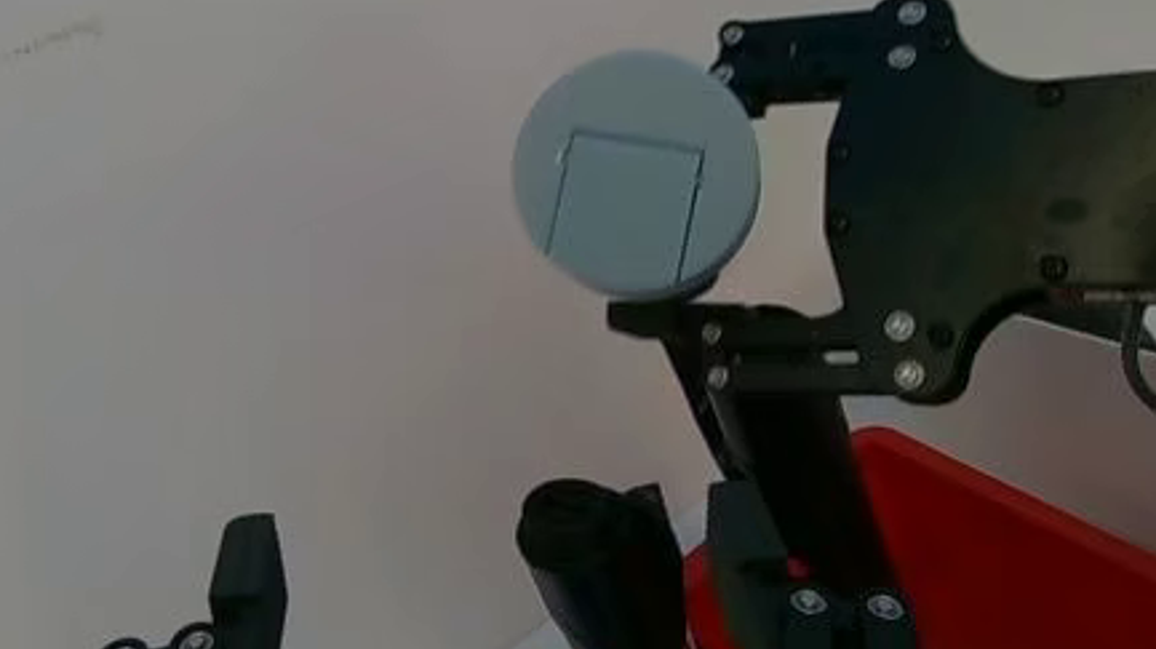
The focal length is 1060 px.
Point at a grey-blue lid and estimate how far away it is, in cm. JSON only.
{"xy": [639, 156], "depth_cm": 21.3}
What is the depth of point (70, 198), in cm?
38.2
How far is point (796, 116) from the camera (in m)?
0.533
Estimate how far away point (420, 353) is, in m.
0.460
